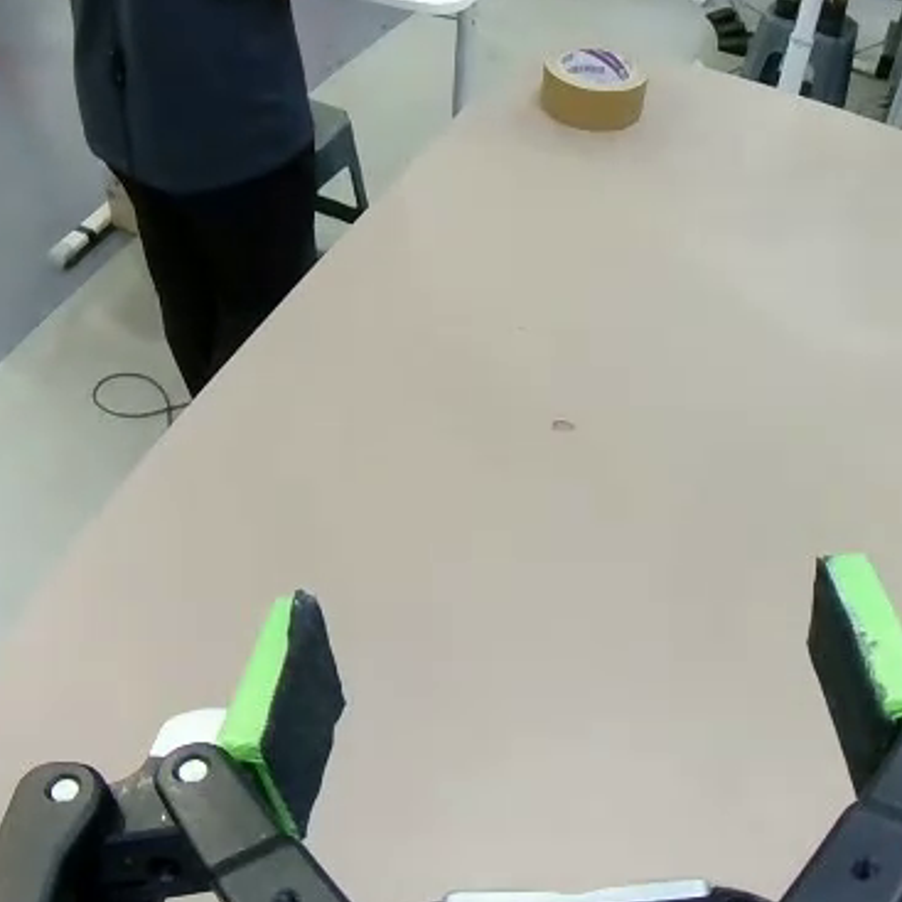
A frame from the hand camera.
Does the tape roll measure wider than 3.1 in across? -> yes
